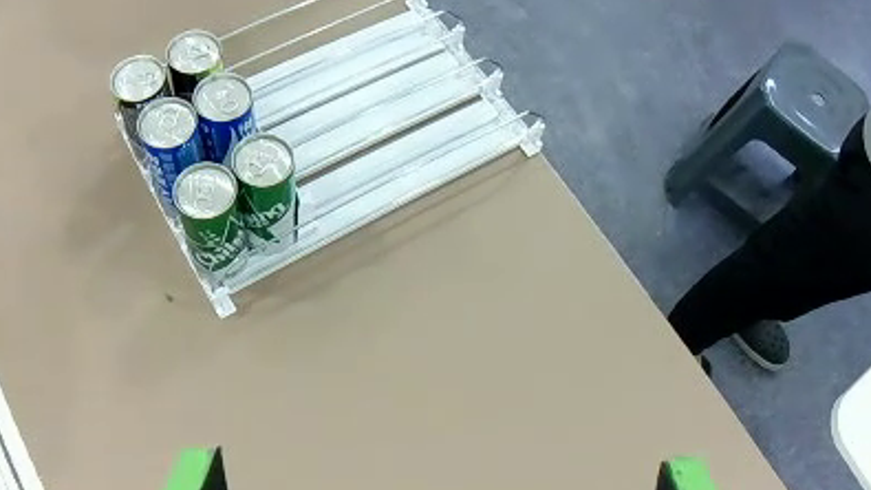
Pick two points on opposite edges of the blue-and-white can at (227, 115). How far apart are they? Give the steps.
Real size ≈ 4.7 cm
Opposite edges: (199, 121), (253, 111)
Apparent size = √((253 - 199)² + (121 - 111)²) = 55 px
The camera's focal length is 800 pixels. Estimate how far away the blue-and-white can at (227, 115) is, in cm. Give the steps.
Distance = focal length × real size / apparent size = 800 × 4.7 / 55 = 68.4 cm
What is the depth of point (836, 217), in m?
1.045
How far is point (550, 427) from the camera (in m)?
0.714
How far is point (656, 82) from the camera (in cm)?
204.7
